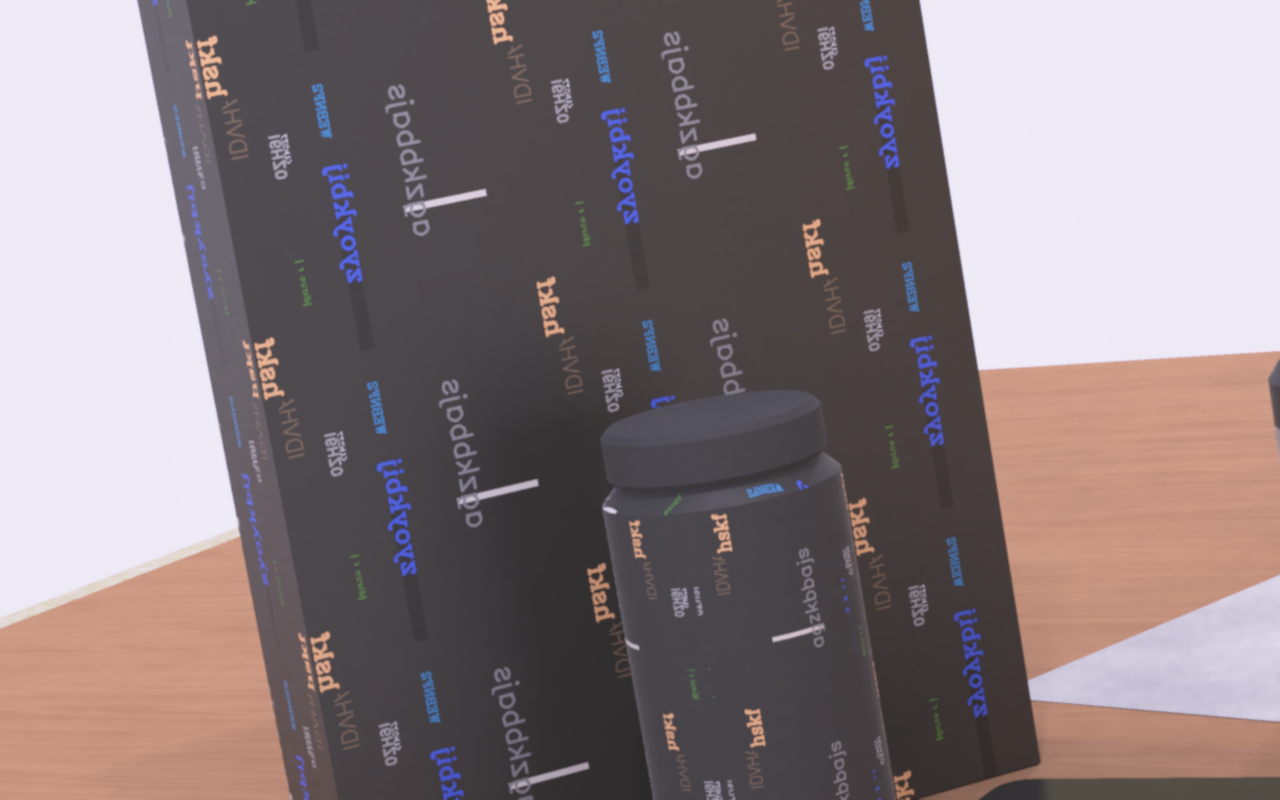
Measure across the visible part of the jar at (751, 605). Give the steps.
Real size ≈ 6.4 cm
Edge pixels: (623, 627), (860, 588)
Apparent size = √((860 − 623)² + (627 − 588)²) = 240 px
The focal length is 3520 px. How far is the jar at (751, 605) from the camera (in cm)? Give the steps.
Distance from the camera = focal length × real size / apparent size = 3520 × 6.4 / 240 = 93.9 cm
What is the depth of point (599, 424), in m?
1.01
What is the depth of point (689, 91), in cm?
101.3
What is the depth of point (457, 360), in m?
0.99
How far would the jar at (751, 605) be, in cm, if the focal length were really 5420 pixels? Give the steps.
Distance from the camera = focal length × real size / apparent size = 5420 × 6.4 / 240 = 144.5 cm
